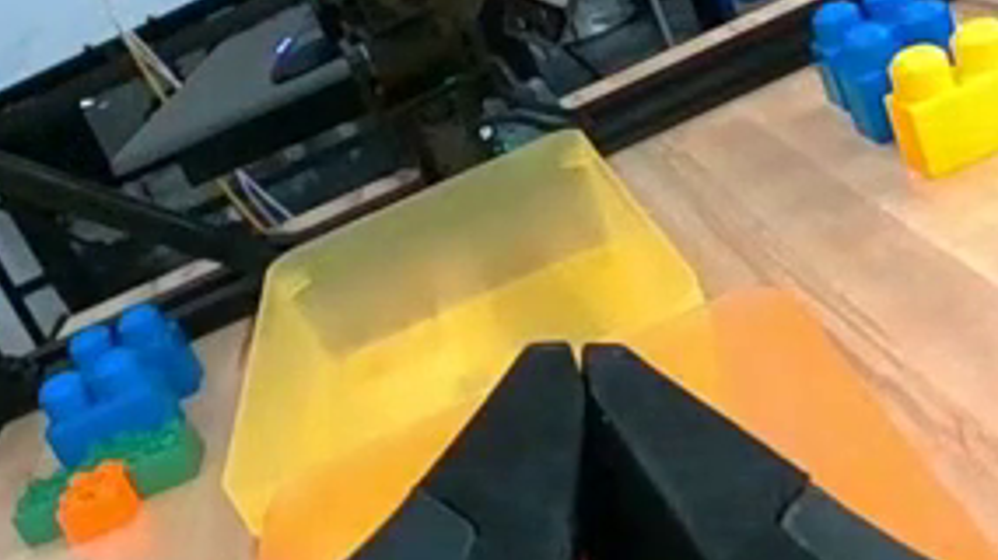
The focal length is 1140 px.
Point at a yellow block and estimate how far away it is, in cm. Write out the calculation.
Location: (968, 110)
Edge pixels: (945, 54), (990, 156)
Apparent span = √((990 - 945)² + (156 - 54)²) = 111 px
Real span ≈ 5.3 cm
Distance from the camera = focal length · real span / apparent span = 1140 · 5.3 / 111 = 54.4 cm
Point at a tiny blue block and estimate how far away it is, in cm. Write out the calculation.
Location: (866, 50)
Edge pixels: (863, 130), (868, 22)
Apparent span = √((868 - 863)² + (130 - 22)²) = 108 px
Real span ≈ 5.8 cm
Distance from the camera = focal length · real span / apparent span = 1140 · 5.8 / 108 = 61.2 cm
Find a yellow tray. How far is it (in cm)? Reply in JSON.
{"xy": [516, 257], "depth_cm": 64.5}
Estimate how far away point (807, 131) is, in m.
0.664
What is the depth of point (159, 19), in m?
3.301
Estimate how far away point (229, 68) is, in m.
1.433
